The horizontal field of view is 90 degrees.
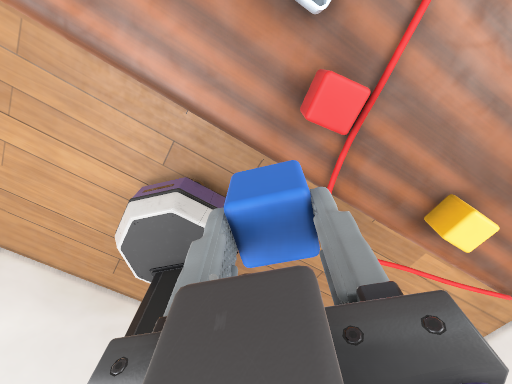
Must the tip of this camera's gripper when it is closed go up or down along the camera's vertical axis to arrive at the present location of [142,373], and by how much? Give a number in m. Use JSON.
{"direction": "down", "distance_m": 0.030}

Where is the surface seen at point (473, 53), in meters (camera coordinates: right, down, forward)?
(0.232, -0.148, 0.272)

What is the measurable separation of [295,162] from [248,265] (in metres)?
0.07

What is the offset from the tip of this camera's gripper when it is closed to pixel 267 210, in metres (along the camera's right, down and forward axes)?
(-0.003, -0.005, -0.016)

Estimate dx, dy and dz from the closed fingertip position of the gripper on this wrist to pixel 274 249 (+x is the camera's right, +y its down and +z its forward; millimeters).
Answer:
(2, 19, -4)

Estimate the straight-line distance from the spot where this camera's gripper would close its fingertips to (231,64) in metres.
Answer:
0.20

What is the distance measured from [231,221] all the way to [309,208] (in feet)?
0.15

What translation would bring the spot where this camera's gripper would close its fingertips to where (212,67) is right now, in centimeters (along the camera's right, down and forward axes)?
(-5.8, -15.4, 12.7)

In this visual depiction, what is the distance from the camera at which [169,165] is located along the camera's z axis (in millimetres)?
1141

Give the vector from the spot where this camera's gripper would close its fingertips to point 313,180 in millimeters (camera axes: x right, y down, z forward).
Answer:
(70, -31, 195)

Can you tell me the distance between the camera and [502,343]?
155.2cm

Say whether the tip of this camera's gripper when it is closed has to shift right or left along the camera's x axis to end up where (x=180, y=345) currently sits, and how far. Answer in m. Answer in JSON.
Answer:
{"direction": "left", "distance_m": 0.023}

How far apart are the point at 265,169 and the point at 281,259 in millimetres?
59

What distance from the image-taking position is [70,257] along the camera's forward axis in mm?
1411

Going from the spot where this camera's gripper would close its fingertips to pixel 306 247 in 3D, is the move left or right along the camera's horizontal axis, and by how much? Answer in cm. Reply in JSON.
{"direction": "right", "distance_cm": 2.1}

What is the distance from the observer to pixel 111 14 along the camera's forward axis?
0.865 ft

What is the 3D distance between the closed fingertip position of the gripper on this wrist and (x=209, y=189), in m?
0.99

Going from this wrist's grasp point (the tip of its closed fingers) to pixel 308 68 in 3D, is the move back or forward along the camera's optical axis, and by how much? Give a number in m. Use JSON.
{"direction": "forward", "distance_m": 0.125}

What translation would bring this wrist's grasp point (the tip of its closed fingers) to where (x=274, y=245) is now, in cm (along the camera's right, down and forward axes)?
(0.1, 1.7, -0.5)

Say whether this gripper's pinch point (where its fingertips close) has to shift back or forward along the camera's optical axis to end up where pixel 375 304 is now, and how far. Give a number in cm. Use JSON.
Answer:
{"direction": "back", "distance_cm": 9.2}
